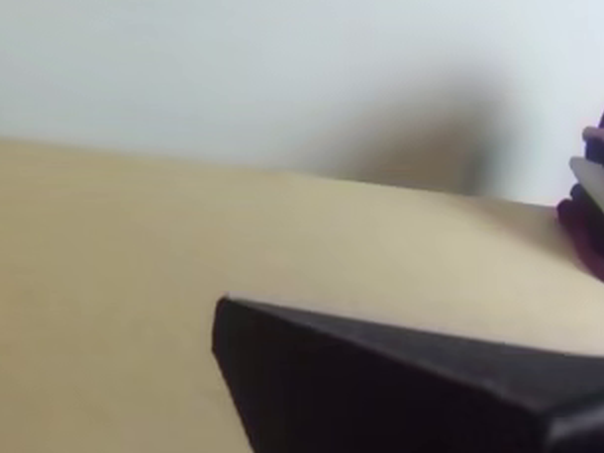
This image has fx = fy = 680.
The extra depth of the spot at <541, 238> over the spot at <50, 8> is 17.2 centimeters.
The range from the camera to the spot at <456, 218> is 72.7 centimeters.
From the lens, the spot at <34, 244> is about 39.2 centimeters away.
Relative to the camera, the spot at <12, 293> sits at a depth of 33.9 centimeters.
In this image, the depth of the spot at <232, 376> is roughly 11.1 centimeters.
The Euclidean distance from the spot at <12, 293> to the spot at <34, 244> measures 6.0 centimeters.
